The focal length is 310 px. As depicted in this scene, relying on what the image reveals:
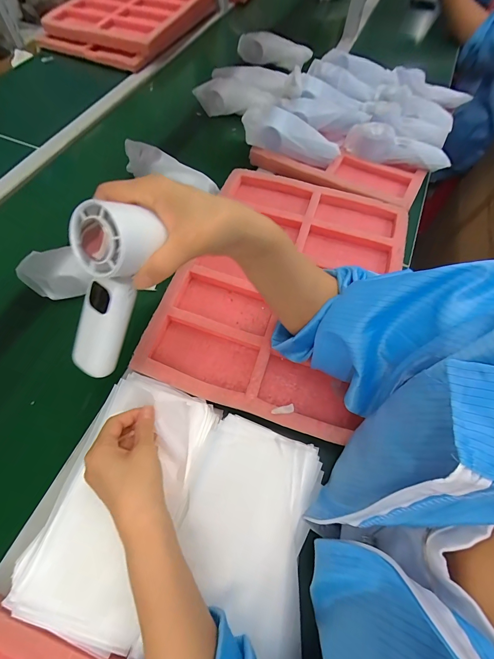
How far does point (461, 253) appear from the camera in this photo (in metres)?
1.103

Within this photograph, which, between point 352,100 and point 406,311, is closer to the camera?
point 406,311

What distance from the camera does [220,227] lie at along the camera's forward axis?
9.35 inches

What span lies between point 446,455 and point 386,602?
11.0 cm

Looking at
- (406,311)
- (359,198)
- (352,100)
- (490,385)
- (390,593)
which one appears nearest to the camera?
(490,385)

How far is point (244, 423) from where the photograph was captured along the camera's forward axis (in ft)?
1.249

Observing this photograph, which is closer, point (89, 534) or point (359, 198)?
point (89, 534)

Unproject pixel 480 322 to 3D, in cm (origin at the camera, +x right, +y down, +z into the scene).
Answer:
(15.9, -0.5, 20.8)

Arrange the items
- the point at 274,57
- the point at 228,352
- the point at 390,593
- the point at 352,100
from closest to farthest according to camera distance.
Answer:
1. the point at 390,593
2. the point at 228,352
3. the point at 352,100
4. the point at 274,57

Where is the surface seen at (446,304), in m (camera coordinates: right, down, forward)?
(0.161, -0.020, 0.247)

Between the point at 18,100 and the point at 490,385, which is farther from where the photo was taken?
the point at 18,100

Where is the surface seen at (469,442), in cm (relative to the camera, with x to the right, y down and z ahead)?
(13.3, 6.7, 18.2)

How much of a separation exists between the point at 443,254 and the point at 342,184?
777mm

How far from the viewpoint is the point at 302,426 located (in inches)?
14.76

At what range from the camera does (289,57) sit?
855 millimetres

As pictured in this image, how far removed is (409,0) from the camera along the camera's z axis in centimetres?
114.6

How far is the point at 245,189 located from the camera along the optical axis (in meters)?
0.586

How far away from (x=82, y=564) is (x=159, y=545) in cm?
12.4

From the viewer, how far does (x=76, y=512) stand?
0.337 metres

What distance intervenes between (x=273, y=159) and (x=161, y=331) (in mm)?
425

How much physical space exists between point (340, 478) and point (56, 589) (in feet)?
0.973

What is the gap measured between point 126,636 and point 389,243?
600mm

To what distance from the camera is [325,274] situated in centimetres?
36.6
